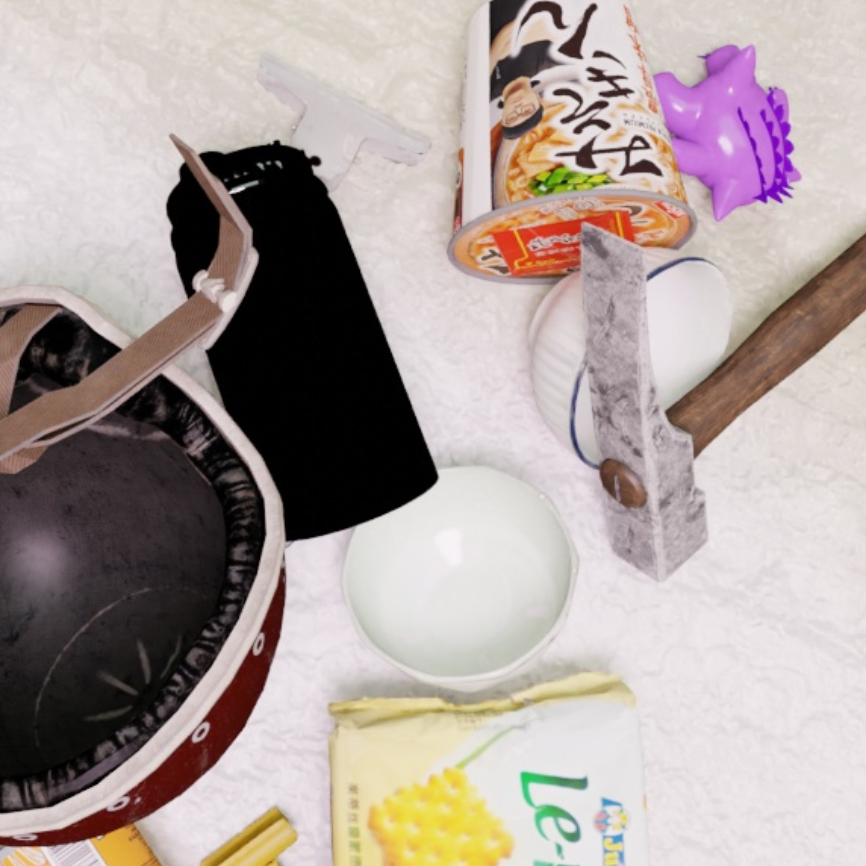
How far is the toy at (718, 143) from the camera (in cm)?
74.5
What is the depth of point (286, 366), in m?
0.64
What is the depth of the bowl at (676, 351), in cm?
71.8
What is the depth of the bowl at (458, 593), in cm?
70.4
